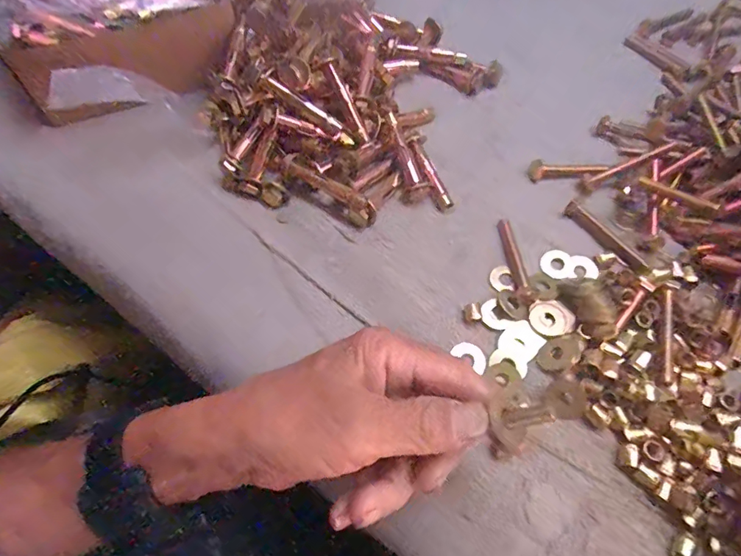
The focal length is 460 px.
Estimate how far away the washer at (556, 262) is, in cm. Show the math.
Endpoints: (539, 263), (569, 263)
Real size: about 1.9 cm
Size in pixels = 569 - 539 = 30 px
Depth = focal length * real size / size in pixels = 460 * 1.9 / 30 = 29.1 cm
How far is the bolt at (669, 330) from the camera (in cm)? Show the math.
Endpoints: (668, 288), (667, 385)
Real size: about 5.4 cm
Size in pixels = sqrt((668 - 667)^2 + (385 - 288)^2) = 97 px
Depth = focal length * real size / size in pixels = 460 * 5.4 / 97 = 25.6 cm
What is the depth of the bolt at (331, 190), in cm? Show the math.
Endpoints: (284, 157), (374, 220)
Real size: about 7.2 cm
Size in pixels = sqrt((374 - 284)^2 + (220 - 157)^2) = 110 px
Depth = focal length * real size / size in pixels = 460 * 7.2 / 110 = 30.1 cm
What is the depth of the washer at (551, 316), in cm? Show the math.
Endpoints: (528, 317), (575, 317)
Real size: about 2.8 cm
Size in pixels = 575 - 528 = 47 px
Depth = focal length * real size / size in pixels = 460 * 2.8 / 47 = 27.4 cm
